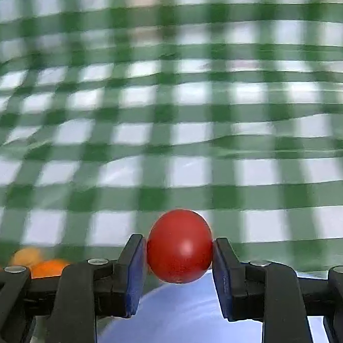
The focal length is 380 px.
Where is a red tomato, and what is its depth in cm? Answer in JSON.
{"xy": [180, 246], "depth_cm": 13.5}
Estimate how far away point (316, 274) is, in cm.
25.4
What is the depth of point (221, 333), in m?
0.200
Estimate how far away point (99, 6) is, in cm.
44.0
